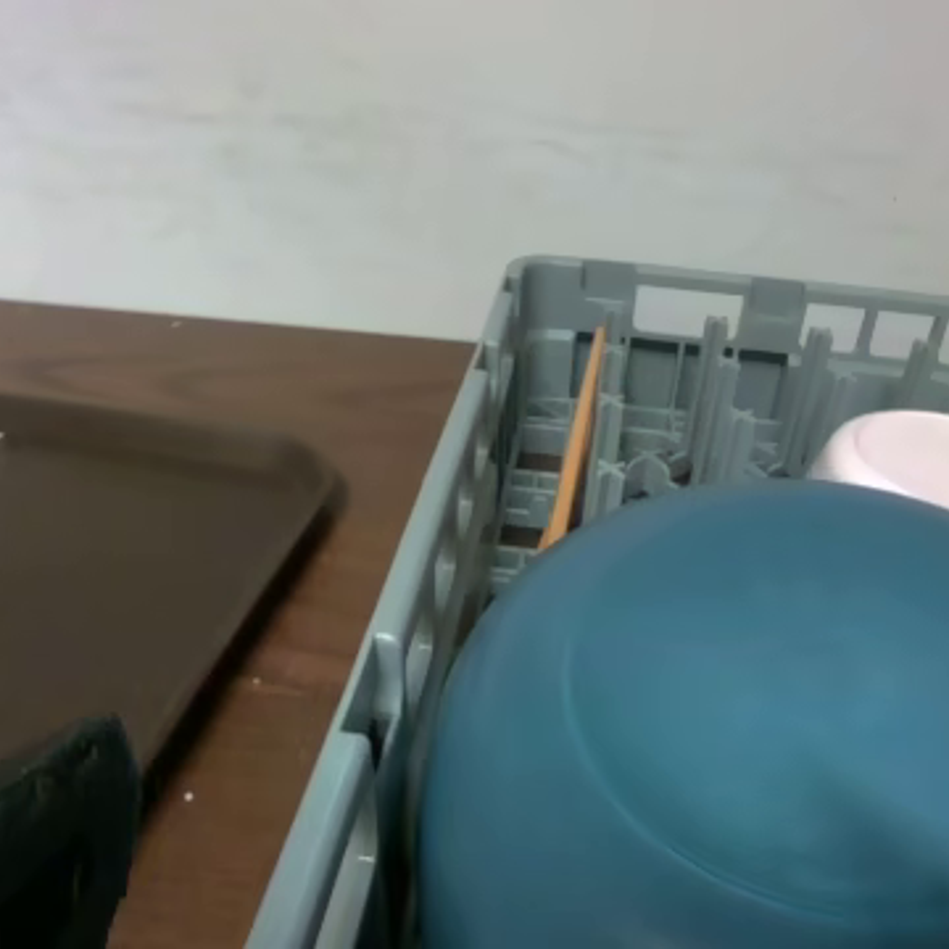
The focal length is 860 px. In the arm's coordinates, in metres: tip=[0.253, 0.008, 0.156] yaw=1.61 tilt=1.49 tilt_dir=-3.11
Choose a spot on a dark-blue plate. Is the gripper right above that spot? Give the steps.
Dark-blue plate: pixel (813, 713)
Spot straight below the gripper: below the image
Error right in the image ≈ 0.061 m
Error up in the image ≈ 0.068 m
Image right, in the arm's axes = (cos(yaw), sin(yaw)) = (cos(1.61), sin(1.61)) = (-0.039, 0.999)
Image up, in the arm's axes = (-sin(yaw), cos(yaw)) = (-0.999, -0.039)
Move = error right × image right + error up × image up = 0.061 × (-0.039, 0.999) + 0.068 × (-0.999, -0.039) = (-0.070, 0.058) m
Target = tip + move = (0.253, 0.008) + (-0.070, 0.058) = (0.183, 0.066) m
Length of the move = √((-0.070)² + 0.058²) = 0.091 m
Lined up (within 0.02 m)? 0.091 ≥ 0.02, so no
